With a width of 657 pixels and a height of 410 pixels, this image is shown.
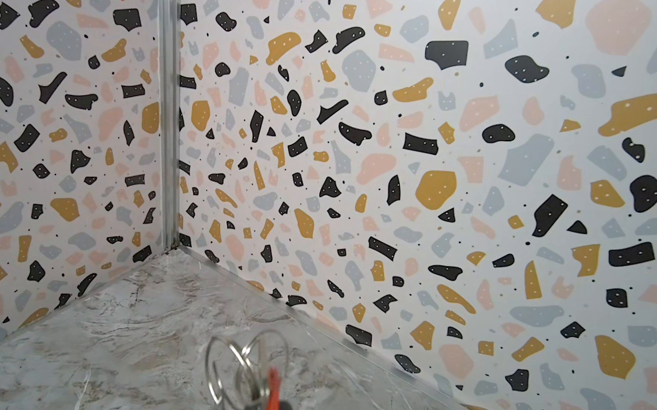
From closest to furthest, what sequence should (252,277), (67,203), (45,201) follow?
(45,201) → (67,203) → (252,277)

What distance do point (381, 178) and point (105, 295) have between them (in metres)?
0.591

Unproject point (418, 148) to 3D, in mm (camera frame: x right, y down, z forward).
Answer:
(137, -83, 604)

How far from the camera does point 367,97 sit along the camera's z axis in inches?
24.14

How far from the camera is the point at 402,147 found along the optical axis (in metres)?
0.612

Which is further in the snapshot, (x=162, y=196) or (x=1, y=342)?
(x=162, y=196)

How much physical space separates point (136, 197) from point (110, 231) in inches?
3.71

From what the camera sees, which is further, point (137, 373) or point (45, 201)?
point (45, 201)

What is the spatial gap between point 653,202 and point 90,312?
0.882m

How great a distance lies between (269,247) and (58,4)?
1.858 ft

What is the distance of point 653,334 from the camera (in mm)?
545

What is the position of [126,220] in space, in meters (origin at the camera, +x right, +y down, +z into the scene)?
(-0.477, 0.035, 0.761)

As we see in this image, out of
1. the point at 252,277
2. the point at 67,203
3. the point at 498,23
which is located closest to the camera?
the point at 498,23

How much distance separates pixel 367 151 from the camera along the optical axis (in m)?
0.637

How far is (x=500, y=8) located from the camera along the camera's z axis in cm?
52.1

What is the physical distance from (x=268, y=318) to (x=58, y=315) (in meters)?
0.408

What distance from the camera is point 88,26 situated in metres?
0.577

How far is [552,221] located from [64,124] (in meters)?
0.810

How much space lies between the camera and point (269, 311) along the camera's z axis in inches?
29.11

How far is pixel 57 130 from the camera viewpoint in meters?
0.571

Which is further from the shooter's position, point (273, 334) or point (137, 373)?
point (273, 334)

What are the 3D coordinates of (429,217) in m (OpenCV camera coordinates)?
(0.160, 0.022, 0.626)

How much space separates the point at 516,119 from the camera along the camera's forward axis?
54.5 cm
